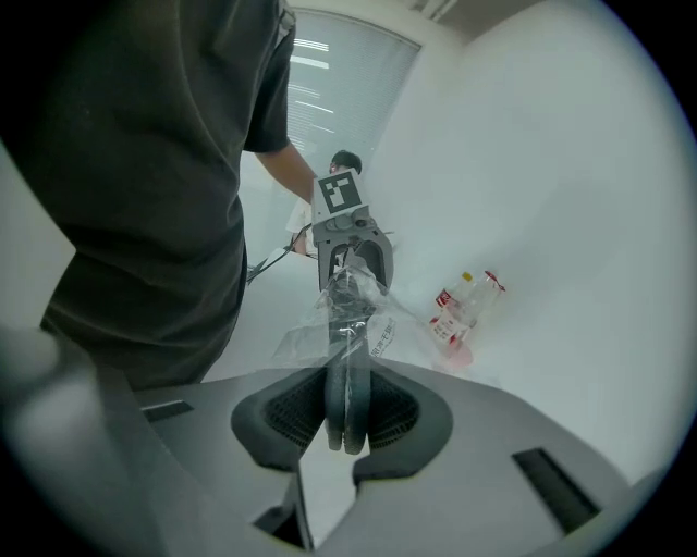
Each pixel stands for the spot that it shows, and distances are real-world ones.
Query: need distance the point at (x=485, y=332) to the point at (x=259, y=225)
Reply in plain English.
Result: Going straight from the point at (x=485, y=332) to the point at (x=259, y=225) covers 164.7 centimeters.
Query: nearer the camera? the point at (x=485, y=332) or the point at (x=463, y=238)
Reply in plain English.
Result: Looking at the point at (x=485, y=332) and the point at (x=463, y=238), the camera sits closer to the point at (x=485, y=332).
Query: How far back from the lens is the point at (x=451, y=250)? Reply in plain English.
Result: The distance from the camera to the point at (x=451, y=250) is 51.7 centimeters.
